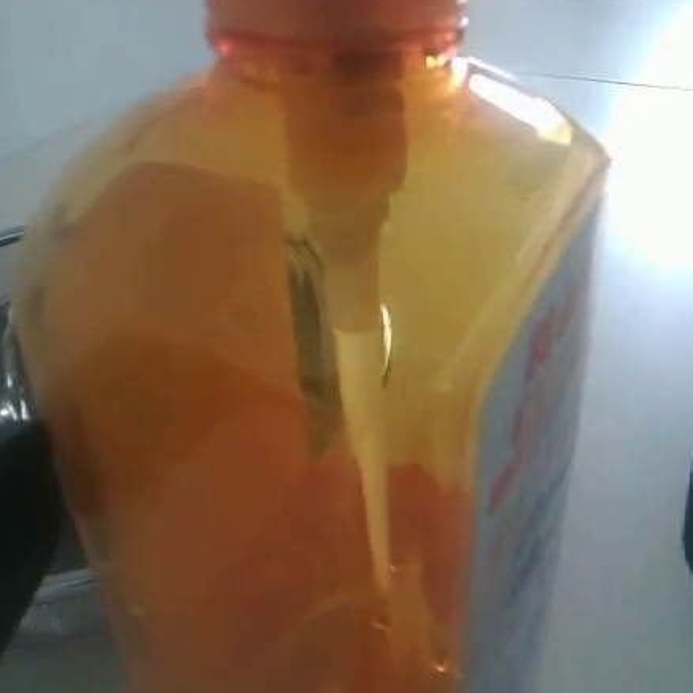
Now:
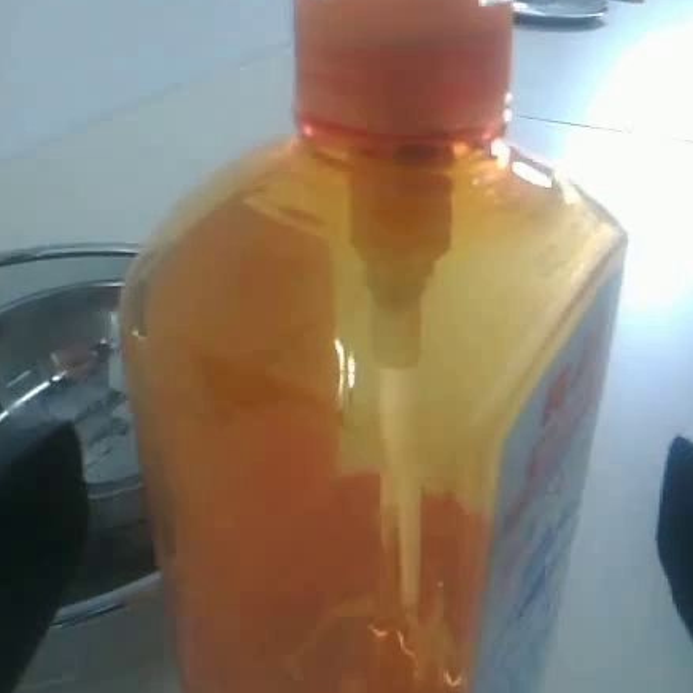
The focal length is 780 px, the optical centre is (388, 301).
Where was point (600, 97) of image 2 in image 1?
[643, 55]
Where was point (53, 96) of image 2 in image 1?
[89, 74]
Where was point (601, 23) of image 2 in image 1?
out of view
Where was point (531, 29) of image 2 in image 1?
out of view
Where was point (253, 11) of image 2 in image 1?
out of view
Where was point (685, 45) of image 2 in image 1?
out of view
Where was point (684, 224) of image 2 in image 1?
out of view
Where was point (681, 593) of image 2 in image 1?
on the gripper
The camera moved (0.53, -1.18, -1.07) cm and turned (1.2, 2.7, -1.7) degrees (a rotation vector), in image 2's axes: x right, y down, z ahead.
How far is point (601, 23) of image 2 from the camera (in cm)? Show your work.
Match in image 1: out of view, so can't triangulate
Estimated depth ≈ 122.7 cm
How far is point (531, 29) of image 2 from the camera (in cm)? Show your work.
Match in image 1: out of view, so can't triangulate
Estimated depth ≈ 116.0 cm
